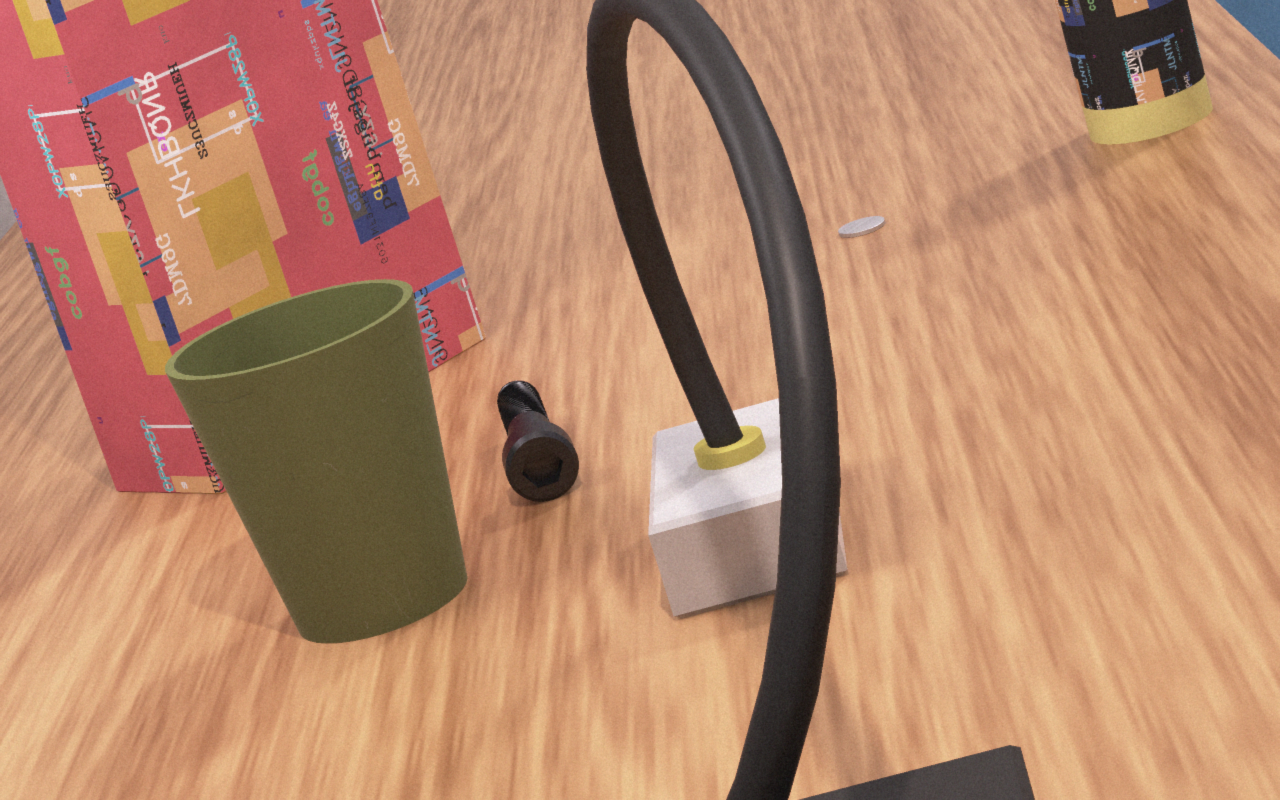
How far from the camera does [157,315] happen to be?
3.562ft

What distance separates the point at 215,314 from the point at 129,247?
45mm

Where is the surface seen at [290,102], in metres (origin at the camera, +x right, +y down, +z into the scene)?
(-0.134, -0.114, 1.132)

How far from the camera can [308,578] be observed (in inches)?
35.76

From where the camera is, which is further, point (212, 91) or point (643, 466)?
point (212, 91)

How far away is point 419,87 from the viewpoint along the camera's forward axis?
5.933 feet

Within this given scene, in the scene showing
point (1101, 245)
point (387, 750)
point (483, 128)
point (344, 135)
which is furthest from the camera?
point (483, 128)

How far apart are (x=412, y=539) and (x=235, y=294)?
23.5 centimetres

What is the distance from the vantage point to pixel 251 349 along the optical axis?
37.26 inches

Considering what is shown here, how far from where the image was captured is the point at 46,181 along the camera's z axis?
3.595 ft

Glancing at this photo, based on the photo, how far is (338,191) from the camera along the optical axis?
1.150 meters

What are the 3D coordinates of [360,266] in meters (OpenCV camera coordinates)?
(-0.110, -0.052, 1.158)

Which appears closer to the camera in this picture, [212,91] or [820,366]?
[820,366]

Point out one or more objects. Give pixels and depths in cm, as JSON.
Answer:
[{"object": "cup", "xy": [331, 454], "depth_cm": 88.8}]

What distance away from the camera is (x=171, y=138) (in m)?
1.091

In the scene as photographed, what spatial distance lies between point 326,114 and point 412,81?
69.6 cm

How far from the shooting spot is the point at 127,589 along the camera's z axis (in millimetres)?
1031

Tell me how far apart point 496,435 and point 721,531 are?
9.71 inches
